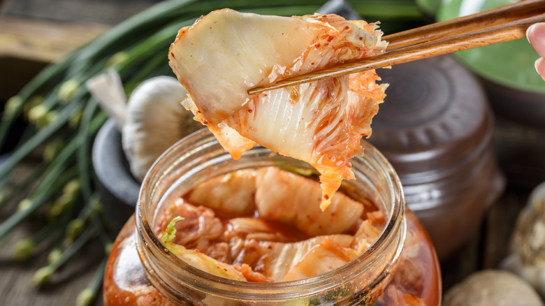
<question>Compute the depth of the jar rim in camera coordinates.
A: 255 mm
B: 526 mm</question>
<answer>A: 255 mm</answer>
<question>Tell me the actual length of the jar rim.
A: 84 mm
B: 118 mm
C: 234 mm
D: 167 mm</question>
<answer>A: 84 mm</answer>
